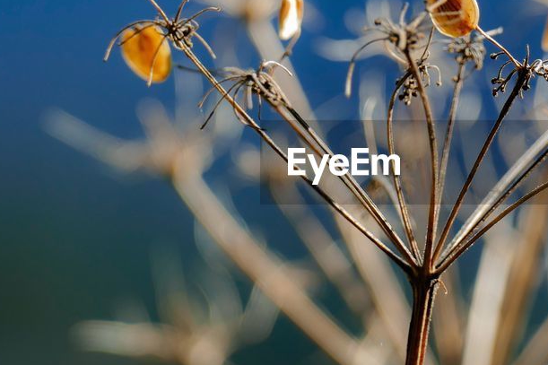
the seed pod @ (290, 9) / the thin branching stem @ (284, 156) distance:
26 millimeters
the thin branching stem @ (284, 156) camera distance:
131 millimeters
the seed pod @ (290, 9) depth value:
149 millimeters
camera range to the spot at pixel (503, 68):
138 millimeters
